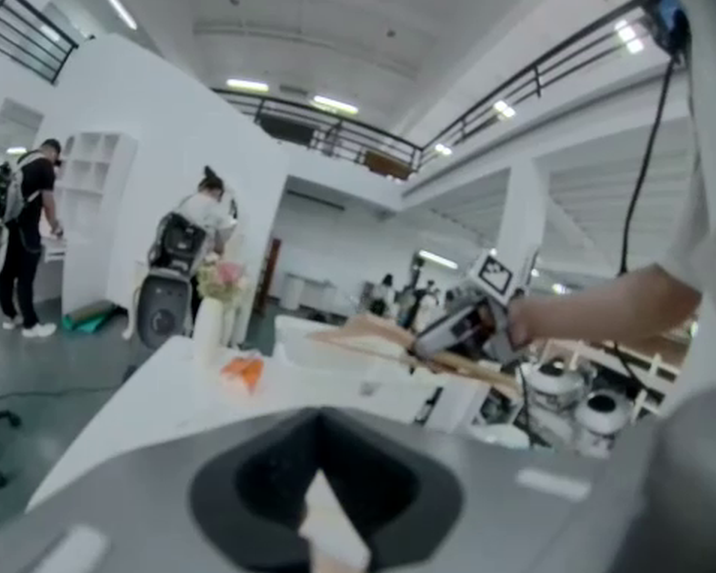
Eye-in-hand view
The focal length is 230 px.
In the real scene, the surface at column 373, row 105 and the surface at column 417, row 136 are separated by 1.7 m, point to point.
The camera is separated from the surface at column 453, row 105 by 3.9 m.
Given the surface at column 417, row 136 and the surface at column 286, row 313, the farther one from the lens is the surface at column 417, row 136.
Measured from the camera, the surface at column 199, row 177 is 1.7 m away.
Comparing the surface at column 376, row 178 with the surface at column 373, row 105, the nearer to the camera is the surface at column 376, row 178.
